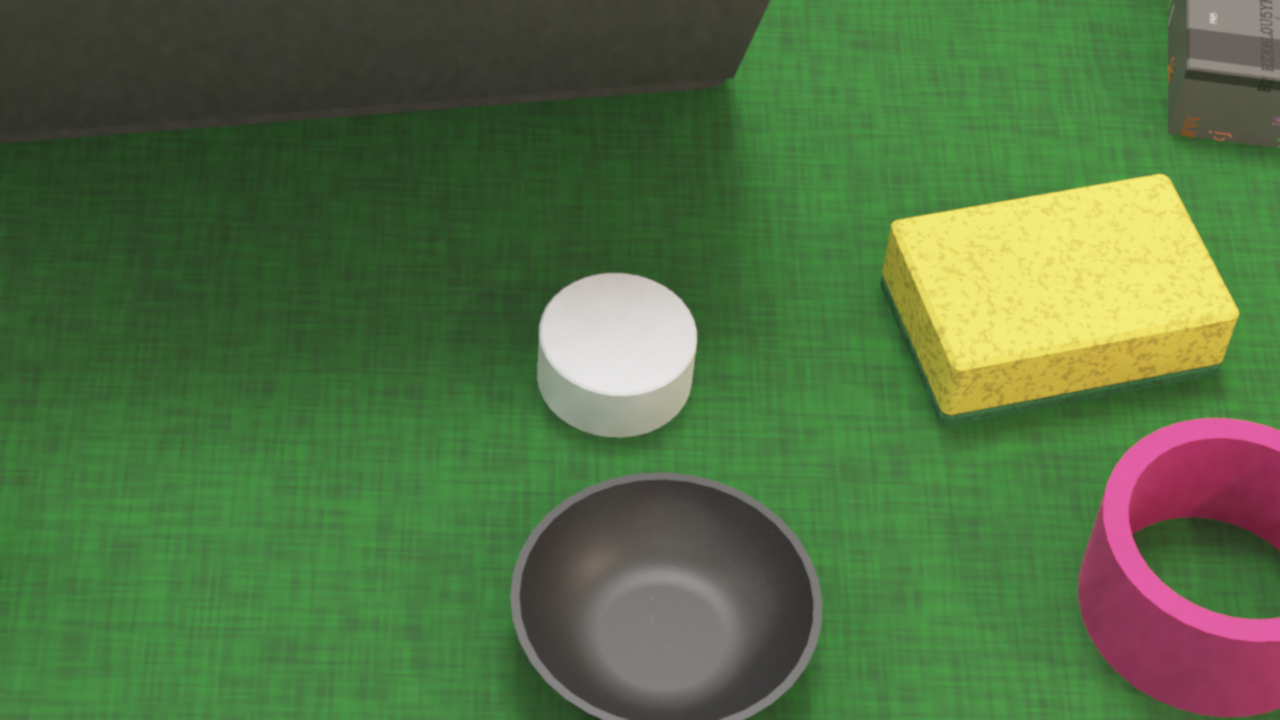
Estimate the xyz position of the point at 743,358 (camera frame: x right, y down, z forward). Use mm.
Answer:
(39, -1, 1071)

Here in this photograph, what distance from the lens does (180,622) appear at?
0.98m

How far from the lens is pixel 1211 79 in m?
1.13

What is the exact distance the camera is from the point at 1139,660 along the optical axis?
97.9cm

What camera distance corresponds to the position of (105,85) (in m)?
1.07

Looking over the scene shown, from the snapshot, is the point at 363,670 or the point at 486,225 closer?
the point at 363,670

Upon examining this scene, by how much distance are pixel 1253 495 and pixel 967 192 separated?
0.18m

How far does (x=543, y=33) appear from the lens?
107.2 cm

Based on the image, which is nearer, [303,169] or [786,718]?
[786,718]

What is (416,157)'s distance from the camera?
112.4cm

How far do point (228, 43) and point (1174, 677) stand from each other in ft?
1.33

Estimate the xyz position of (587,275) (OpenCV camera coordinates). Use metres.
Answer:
(-0.020, -0.032, 1.091)

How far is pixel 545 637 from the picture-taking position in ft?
3.19

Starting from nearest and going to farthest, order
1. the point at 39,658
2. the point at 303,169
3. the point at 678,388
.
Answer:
the point at 39,658 → the point at 678,388 → the point at 303,169

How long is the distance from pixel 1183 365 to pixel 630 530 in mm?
224

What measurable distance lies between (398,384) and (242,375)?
57 millimetres

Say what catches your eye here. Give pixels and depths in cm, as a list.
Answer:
- cylinder [616,354]: 103.4 cm

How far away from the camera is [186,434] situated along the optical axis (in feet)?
3.39
